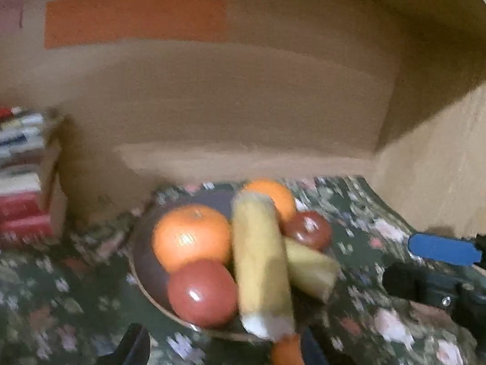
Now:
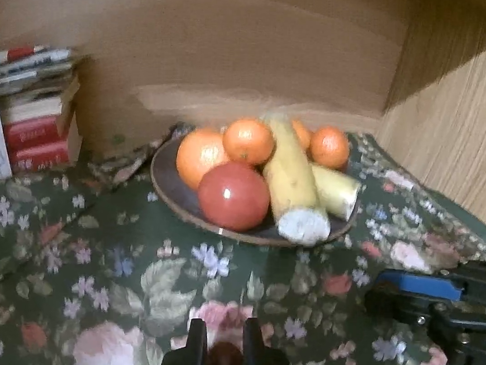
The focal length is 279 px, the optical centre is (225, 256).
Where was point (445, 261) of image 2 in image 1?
[431, 326]
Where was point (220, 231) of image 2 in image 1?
[192, 327]
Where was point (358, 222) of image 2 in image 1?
[339, 293]
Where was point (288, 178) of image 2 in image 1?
[255, 277]
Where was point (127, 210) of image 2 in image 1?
[109, 294]
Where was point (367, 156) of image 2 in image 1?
[357, 204]
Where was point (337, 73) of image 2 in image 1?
[326, 118]
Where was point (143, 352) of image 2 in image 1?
out of view
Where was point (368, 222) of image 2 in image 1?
[350, 291]
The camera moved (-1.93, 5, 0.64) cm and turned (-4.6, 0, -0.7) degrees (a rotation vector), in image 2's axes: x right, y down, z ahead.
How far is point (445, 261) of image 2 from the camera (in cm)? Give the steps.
Match in image 1: (431, 326)
Lens distortion: too large to triangulate
Estimated depth ≈ 22.1 cm
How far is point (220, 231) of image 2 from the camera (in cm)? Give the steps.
Match in image 1: (192, 327)
Lens distortion: small
Without the rotation = (192, 327) rotated by (4.6, 0, 0.7) degrees = (192, 303)
Disparity in y = 303 − 231 = 72 px
Pixels from centre = 303 − 256 = 47 px
Depth = (focal length × move down − pixels from centre × move ahead) / disparity = (279 × 5 − 47 × 0.64) / 72 = (1395 − 30.08) / 72 = 1364.92 / 72 = 19.0 cm
